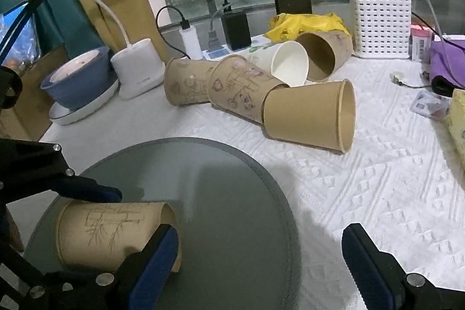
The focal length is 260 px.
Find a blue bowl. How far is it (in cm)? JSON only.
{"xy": [83, 78], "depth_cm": 37.3}
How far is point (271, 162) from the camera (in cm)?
25.6
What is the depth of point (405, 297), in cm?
6.3
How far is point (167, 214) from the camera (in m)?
0.174
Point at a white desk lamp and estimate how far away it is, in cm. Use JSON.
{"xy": [139, 66], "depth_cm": 43.9}
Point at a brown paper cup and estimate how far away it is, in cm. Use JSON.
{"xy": [316, 114], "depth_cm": 21.9}
